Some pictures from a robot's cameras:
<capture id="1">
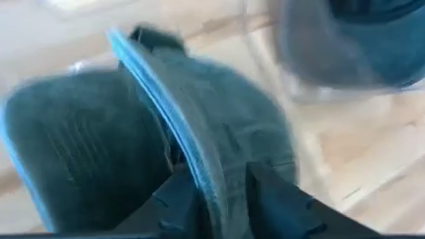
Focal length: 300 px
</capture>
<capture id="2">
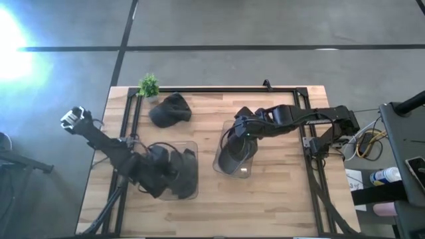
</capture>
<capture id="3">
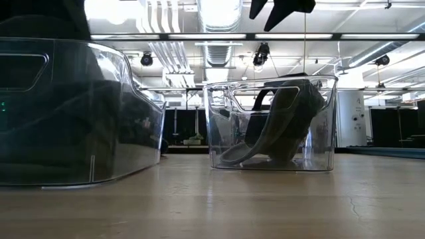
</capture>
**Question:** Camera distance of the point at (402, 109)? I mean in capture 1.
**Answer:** Around 41.5 cm.

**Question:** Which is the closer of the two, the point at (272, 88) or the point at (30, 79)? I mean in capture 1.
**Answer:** Pretty sure it's the point at (30, 79).

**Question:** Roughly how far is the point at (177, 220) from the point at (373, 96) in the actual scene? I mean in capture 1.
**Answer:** About 40.0 cm apart.

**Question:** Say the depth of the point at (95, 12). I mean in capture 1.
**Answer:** Its depth is about 27.2 cm.

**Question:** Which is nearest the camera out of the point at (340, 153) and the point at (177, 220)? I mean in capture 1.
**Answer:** It's the point at (177, 220).

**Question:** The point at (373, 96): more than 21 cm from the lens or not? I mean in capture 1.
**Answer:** Yes.

